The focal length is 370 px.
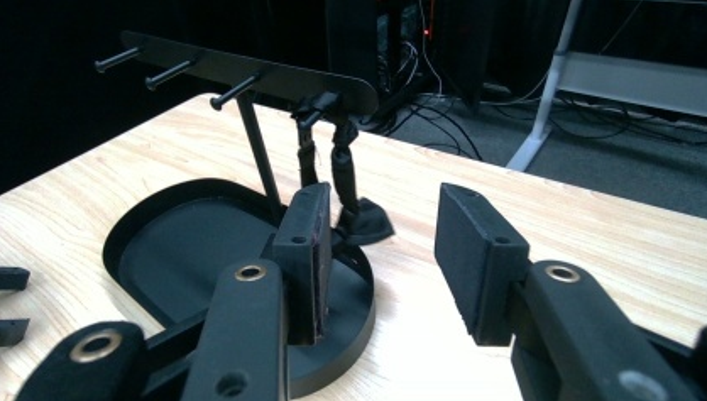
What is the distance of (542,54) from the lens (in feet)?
5.50

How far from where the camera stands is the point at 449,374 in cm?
26.7

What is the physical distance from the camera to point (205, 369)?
0.161 ft

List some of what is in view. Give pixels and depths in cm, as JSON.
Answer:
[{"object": "strap", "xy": [342, 168], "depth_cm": 24.3}]

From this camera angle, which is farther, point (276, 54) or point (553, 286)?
point (276, 54)

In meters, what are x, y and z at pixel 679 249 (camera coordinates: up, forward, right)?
(-0.045, 0.332, 0.297)

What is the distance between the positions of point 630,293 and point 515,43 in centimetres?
176.3

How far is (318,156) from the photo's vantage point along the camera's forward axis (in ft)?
1.64

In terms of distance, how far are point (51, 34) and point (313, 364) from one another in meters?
0.93

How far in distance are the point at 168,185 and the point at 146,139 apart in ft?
0.49

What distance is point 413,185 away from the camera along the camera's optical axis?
437mm

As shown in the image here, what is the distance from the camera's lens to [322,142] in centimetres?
52.4

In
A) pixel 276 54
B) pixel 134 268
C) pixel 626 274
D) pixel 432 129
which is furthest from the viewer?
pixel 432 129

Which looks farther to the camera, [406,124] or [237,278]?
[406,124]

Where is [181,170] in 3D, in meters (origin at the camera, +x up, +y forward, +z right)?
(0.042, 0.509, -0.238)

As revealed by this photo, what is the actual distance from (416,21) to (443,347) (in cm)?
179.7

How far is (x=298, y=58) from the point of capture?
1510 mm

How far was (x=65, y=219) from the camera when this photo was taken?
0.45 metres
